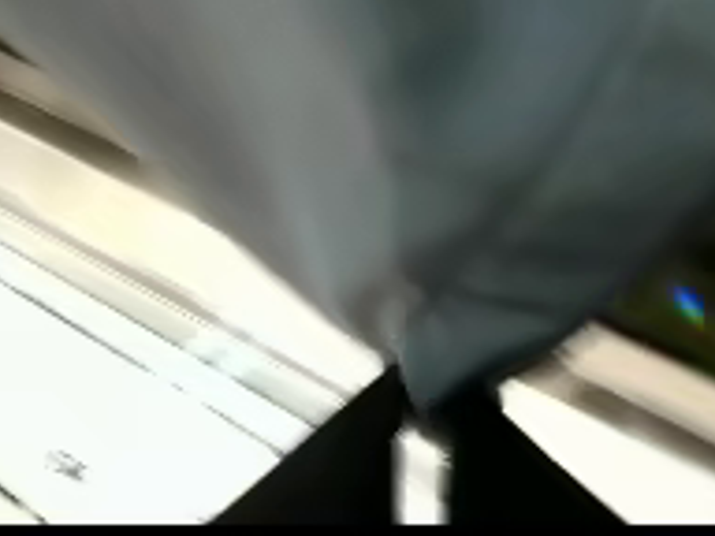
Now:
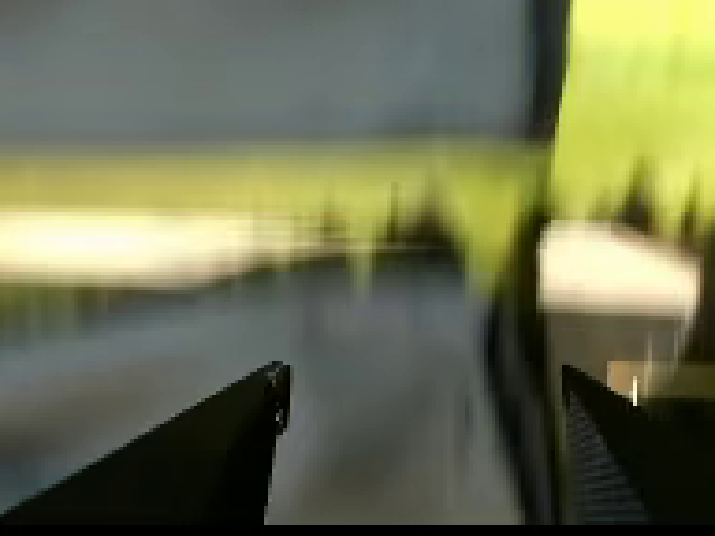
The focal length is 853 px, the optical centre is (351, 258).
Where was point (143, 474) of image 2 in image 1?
on the gripper
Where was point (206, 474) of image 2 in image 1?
on the gripper
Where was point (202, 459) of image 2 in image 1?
on the gripper
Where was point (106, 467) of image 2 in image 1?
on the gripper
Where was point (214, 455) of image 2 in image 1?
on the gripper
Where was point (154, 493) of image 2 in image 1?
on the gripper
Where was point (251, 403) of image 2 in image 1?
on the gripper
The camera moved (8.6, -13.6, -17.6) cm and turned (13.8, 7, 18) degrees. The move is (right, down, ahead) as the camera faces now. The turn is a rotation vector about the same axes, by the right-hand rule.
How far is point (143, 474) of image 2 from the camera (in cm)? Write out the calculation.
In image 1: it moves with the camera, so can't triangulate
Estimated depth ≈ 11.4 cm
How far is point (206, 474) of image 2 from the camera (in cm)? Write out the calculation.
In image 1: it moves with the camera, so can't triangulate
Estimated depth ≈ 12.1 cm
